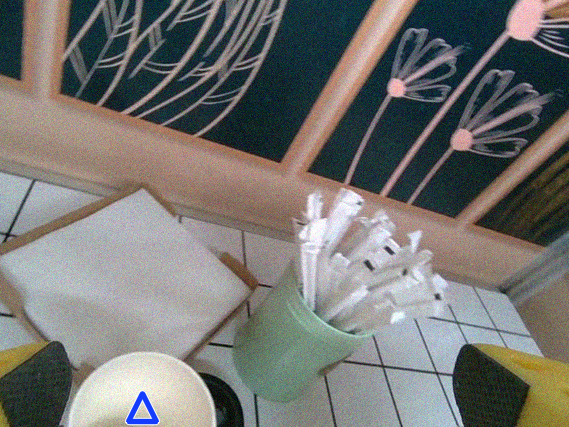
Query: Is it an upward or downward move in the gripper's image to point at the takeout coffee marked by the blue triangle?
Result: Down.
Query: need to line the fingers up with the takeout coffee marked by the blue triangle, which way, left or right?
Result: Left.
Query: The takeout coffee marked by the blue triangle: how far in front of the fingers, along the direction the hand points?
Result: Approximately 0.138 m.
